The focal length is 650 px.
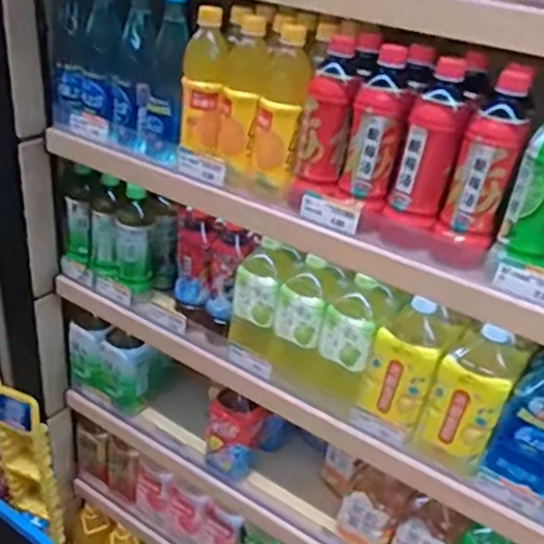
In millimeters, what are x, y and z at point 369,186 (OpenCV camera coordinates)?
(117, -101, 821)

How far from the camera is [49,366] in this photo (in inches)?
51.73

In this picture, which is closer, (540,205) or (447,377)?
(540,205)

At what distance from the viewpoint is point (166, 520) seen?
51.88 inches

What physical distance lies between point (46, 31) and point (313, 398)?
0.711m

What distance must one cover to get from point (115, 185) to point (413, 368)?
578 millimetres

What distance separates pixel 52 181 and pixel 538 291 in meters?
0.800

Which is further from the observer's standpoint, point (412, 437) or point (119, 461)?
point (119, 461)

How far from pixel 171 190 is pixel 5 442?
2.261 feet

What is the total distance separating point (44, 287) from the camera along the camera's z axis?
1.199 metres

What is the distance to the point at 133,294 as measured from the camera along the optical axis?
112.1 cm

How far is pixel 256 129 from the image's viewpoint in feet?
2.923

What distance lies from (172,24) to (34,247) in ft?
1.617

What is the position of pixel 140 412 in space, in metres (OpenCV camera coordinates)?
(-0.275, 0.294, 1.305)

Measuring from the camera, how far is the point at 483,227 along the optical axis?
0.770 meters

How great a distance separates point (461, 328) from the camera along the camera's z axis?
0.911 m

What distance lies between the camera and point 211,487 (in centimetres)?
118.4

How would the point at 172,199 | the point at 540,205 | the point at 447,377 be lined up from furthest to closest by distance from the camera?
the point at 172,199 > the point at 447,377 > the point at 540,205

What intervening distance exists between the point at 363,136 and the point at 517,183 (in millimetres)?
182

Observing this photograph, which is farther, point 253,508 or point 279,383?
point 253,508

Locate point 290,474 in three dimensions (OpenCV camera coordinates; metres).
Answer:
(0.034, 0.386, 1.191)

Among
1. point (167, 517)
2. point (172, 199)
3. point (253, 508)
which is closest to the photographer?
point (172, 199)

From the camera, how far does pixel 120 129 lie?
1017 mm
